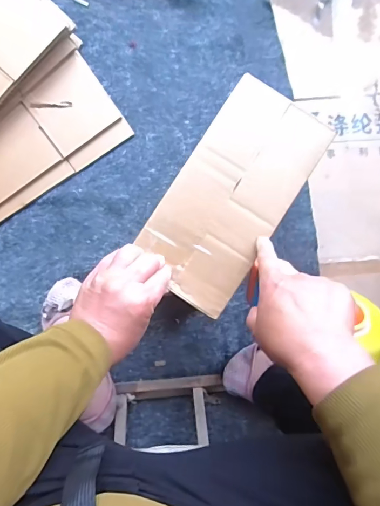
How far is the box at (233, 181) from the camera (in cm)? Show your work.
Endpoints: (292, 102), (169, 291)
Actual size: about 26.0 cm
Size in pixels = sqrt((292 - 169)^2 + (291 - 102)^2) = 225 px
Focal length: about 390 px
Depth = focal length * actual size / size in pixels = 390 * 26.0 / 225 = 45.1 cm
